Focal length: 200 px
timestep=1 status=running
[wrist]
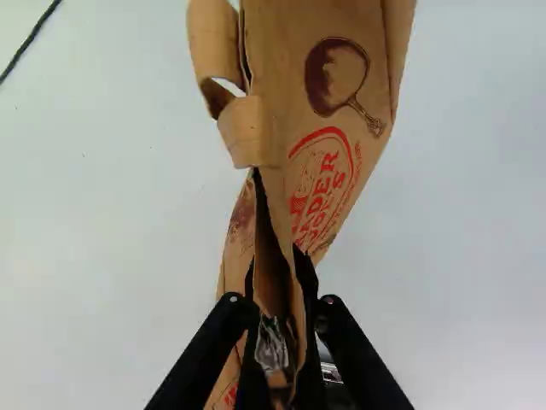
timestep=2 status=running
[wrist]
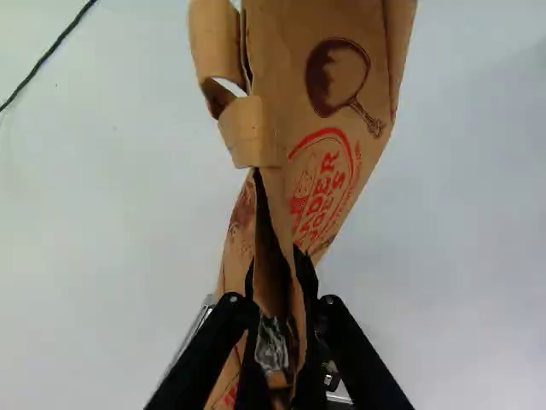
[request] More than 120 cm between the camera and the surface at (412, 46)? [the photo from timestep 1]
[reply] No
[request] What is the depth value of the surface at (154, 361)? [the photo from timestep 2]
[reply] 80.0 cm
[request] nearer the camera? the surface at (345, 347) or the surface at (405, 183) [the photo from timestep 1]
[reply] The surface at (345, 347)
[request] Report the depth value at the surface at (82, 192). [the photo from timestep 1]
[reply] 56.0 cm
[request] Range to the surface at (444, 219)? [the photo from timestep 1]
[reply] 58.9 cm
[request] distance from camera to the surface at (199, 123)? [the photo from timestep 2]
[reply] 62.6 cm
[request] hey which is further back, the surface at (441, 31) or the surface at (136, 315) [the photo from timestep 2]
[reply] The surface at (136, 315)
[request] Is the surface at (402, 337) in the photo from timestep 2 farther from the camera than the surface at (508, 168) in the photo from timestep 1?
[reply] Yes
